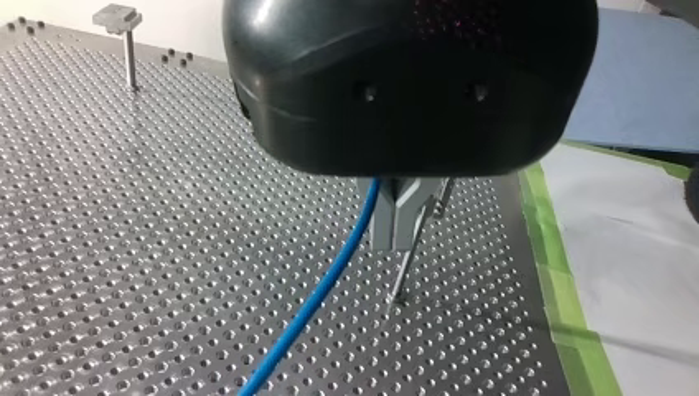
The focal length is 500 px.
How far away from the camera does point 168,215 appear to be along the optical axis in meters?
0.513

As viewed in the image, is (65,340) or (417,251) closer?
(65,340)

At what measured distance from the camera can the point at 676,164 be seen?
2.855 feet

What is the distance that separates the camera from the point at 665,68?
3.344 ft

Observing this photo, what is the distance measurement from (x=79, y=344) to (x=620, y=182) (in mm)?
750

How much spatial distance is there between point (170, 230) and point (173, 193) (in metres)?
0.059

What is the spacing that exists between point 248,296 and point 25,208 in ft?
0.775

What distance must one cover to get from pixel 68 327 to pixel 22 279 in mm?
65

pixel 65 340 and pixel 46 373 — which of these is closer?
pixel 46 373

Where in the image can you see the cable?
(330,286)

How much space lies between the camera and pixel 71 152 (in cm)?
56.5

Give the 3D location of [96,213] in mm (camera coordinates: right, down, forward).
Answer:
(-254, 0, 494)

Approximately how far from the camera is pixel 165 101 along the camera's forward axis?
69.5cm

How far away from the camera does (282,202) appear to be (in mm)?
568

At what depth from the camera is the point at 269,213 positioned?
545 millimetres

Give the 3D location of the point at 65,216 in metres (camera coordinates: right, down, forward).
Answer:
(-0.279, 0.003, 0.483)

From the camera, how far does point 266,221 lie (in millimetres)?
534

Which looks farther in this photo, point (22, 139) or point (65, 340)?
point (22, 139)
